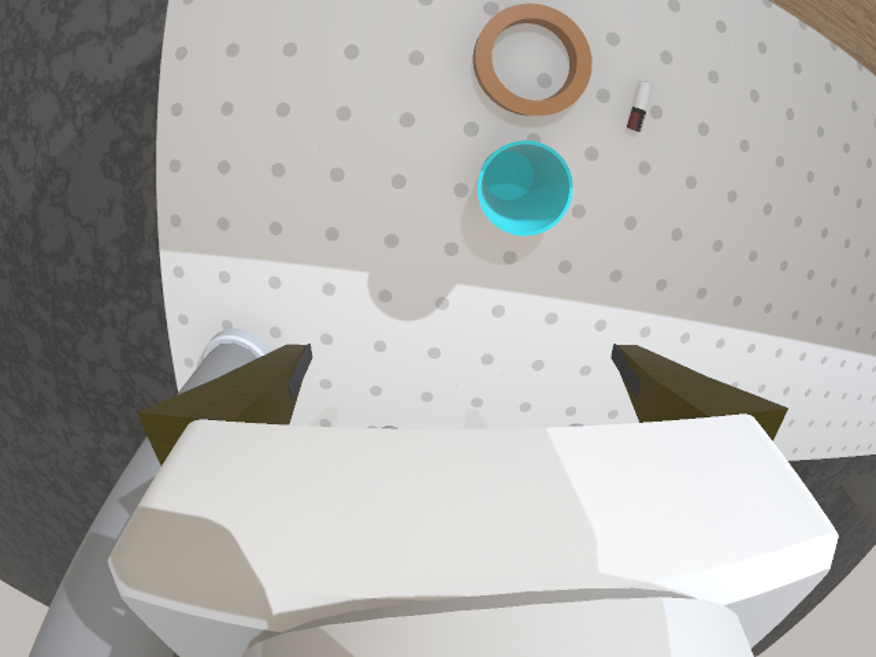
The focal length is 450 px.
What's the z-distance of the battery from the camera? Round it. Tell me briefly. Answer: Close to 36cm.
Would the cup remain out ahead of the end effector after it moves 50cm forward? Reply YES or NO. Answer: NO
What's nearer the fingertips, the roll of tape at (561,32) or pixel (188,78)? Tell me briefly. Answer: Should be the roll of tape.
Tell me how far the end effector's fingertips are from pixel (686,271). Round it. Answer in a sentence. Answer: It's 41cm.
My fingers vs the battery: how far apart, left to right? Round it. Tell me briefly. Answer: Approximately 18cm right.
